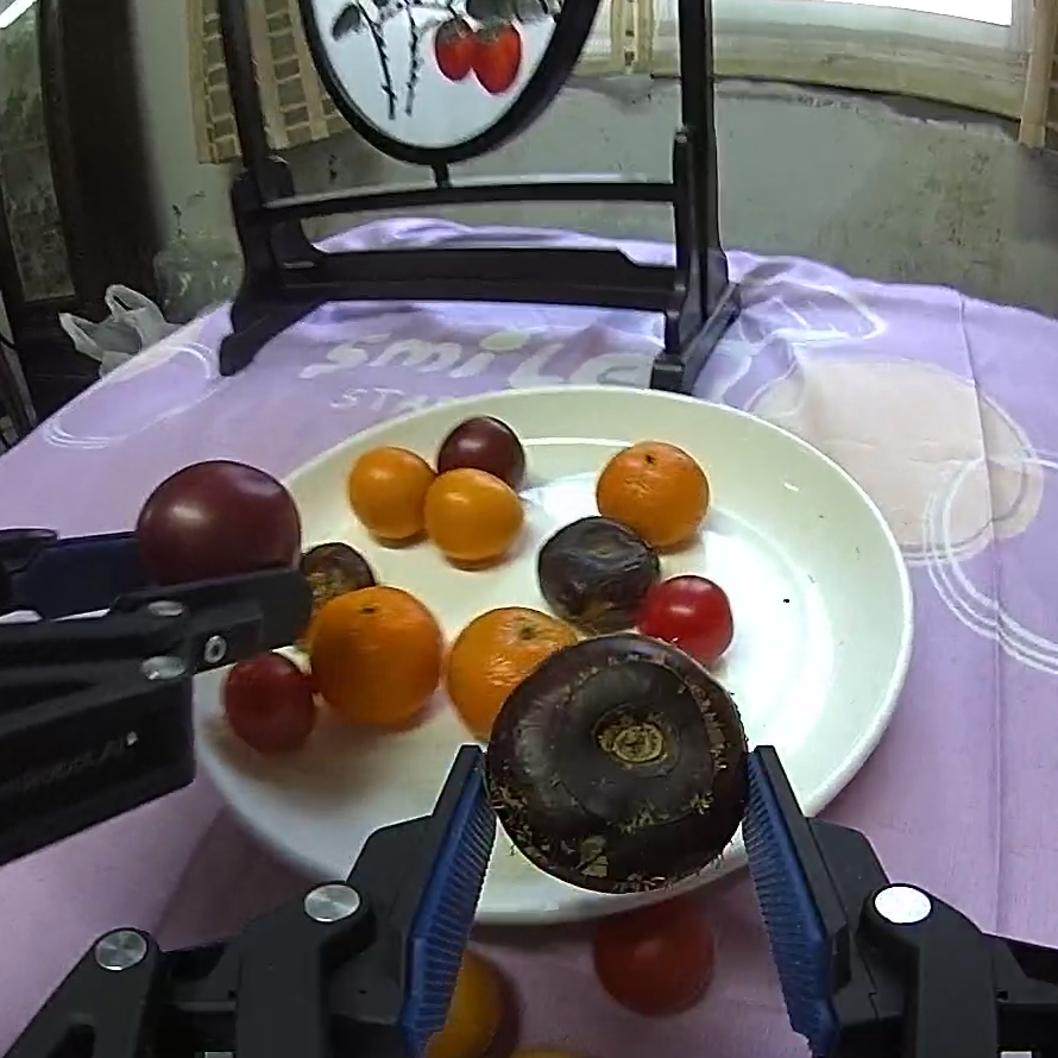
If the robot kept only the right half of the image, would the part of the white plate near (831,533) still be visible?
Yes.
Reading the picture as a north-up map, is the smooth dark-red fruit near (219,521) further south than the dark brown wrinkled fruit near (617,764)?
No.
Which direction, right or left from the camera's perspective, does the dark brown wrinkled fruit near (617,764) travel if someone pushes it directly away from the smooth dark-red fruit near (219,521)?
Right.
Would shoving the smooth dark-red fruit near (219,521) leftward bring it closer to the middle of the picture?
No.
